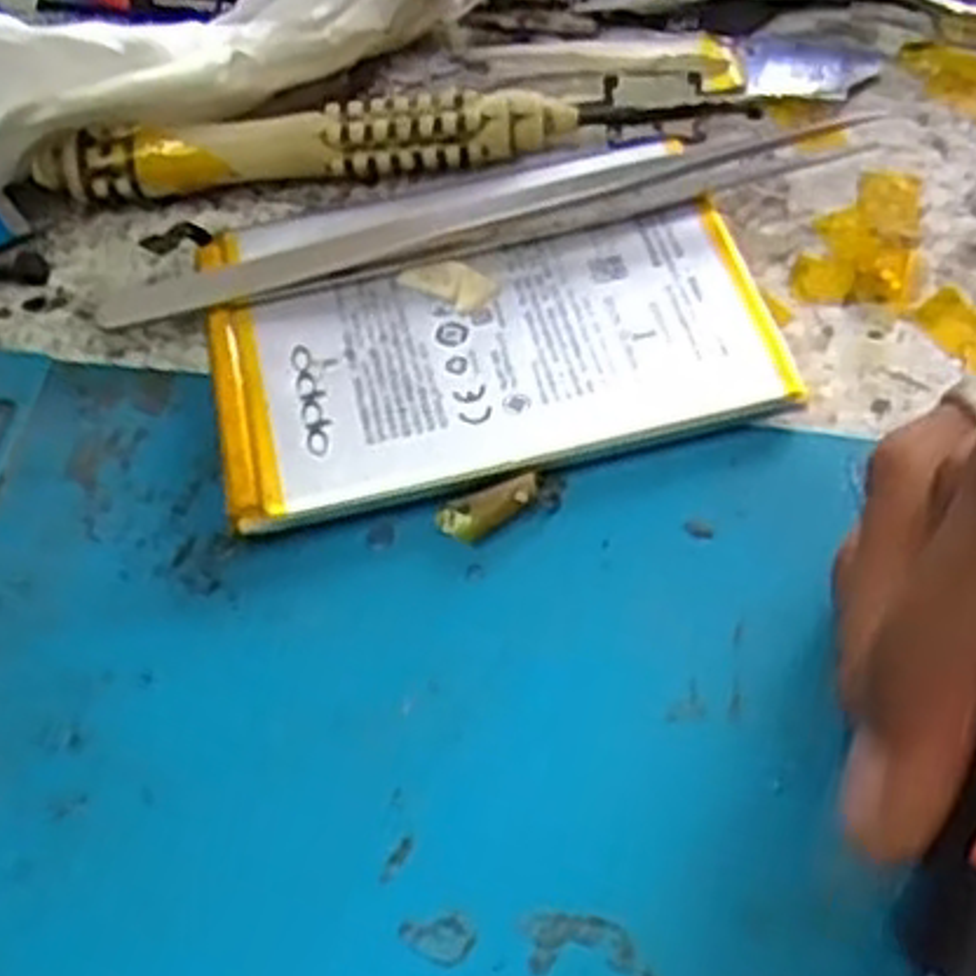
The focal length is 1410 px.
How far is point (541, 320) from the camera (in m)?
0.22
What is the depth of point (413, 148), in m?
0.24
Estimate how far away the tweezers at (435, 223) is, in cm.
23.8
